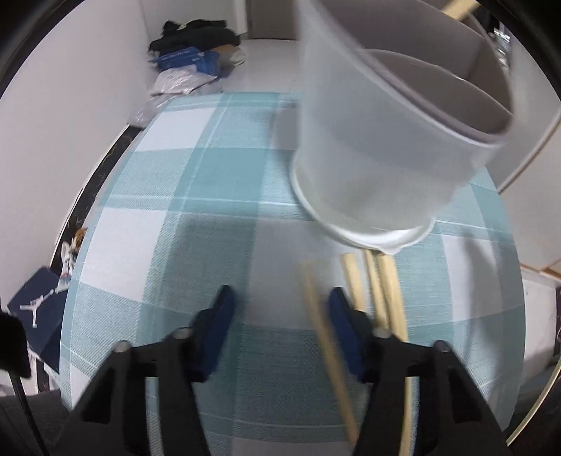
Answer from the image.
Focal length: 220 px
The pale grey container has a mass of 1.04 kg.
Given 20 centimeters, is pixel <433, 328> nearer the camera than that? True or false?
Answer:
true
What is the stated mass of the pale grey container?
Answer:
1.04 kg
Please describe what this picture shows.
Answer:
A black gripper is positioned above a surface with a checked pattern, on which several thin, light-coloured sticks lie near a pale grey container.
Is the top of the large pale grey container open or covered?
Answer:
Open
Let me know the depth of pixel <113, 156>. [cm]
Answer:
about 73 centimeters
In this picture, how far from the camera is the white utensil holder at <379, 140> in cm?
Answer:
about 7 centimeters
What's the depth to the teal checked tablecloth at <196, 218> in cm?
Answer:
about 15 centimeters
